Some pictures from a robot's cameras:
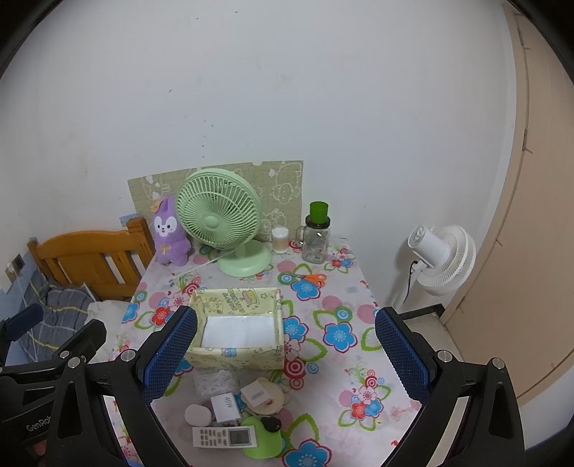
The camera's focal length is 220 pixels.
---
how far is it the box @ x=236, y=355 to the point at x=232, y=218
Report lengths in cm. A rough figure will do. Around 29 centimeters, point to point.
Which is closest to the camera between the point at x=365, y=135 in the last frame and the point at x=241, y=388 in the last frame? Pretty sure it's the point at x=241, y=388 in the last frame.
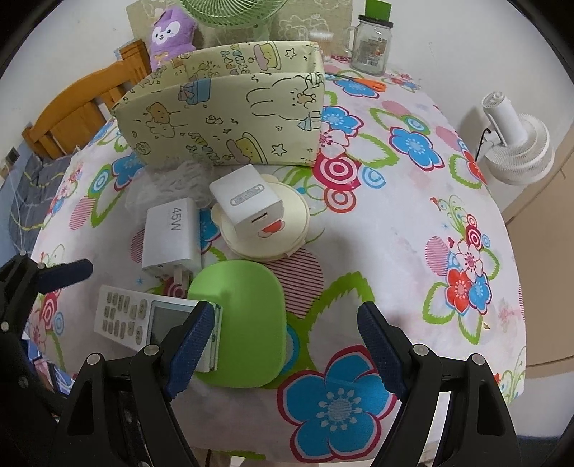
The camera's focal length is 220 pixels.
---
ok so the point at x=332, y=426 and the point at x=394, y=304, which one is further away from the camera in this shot The point at x=394, y=304.
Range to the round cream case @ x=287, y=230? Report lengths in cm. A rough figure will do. Around 17 centimeters.
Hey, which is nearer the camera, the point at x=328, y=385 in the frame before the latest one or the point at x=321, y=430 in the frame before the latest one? The point at x=321, y=430 in the frame before the latest one is nearer.
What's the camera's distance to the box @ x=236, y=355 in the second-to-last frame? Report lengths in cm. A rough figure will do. 35 centimeters from the camera.
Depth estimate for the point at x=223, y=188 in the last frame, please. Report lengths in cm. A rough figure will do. That's 16 centimeters.
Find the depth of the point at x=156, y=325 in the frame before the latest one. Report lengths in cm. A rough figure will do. About 48 centimeters.
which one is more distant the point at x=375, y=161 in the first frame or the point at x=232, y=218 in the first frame The point at x=375, y=161 in the first frame is the more distant one.
